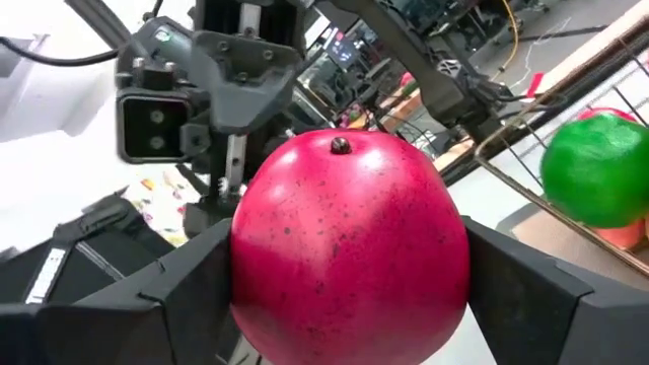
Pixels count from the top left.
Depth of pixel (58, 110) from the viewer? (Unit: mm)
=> 3499 millimetres
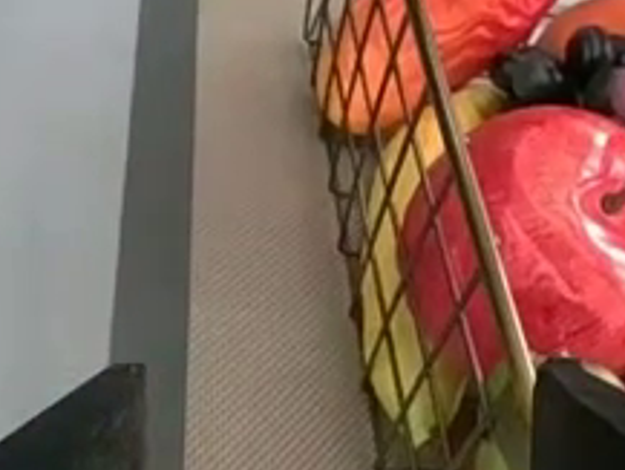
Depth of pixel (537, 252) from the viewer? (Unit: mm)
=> 238 millimetres
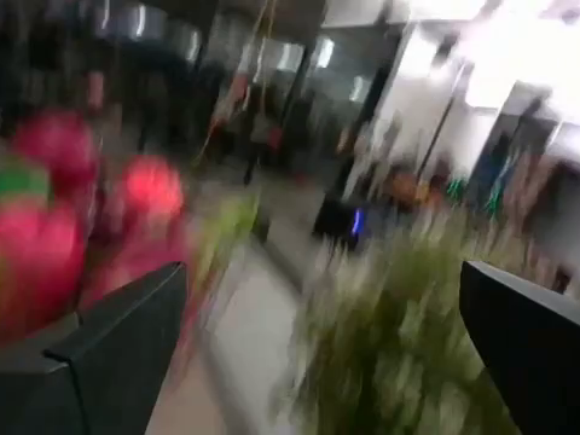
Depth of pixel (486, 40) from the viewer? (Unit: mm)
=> 2266 millimetres
